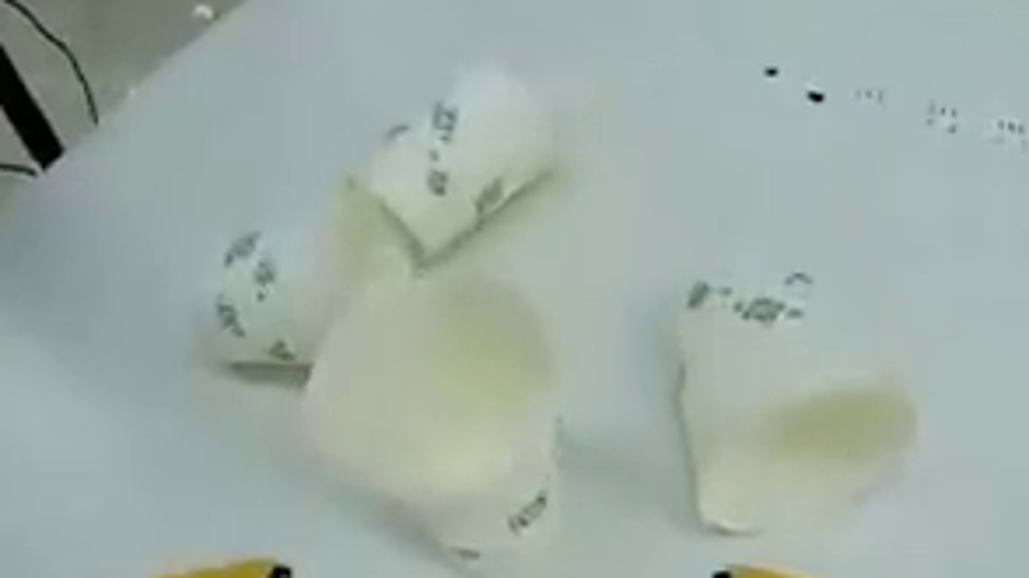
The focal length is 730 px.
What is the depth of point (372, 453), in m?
0.19
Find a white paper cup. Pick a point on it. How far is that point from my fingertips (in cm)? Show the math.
Where the fingertips would meet: at (556, 510), depth ≈ 12.8 cm
White paper cup: at (456, 162), depth ≈ 31.5 cm
Forward = object depth - fingertip depth = 31.5 - 12.8 = 18.7 cm
Right of the fingertips ≈ -2.8 cm
Down from the fingertips ≈ -7.6 cm
Distance = √(forward² + right² + down²) = √(18.7² + (-2.8)² + (-7.6)²) = 20.4 cm
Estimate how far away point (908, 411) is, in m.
0.18
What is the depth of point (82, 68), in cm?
241.4
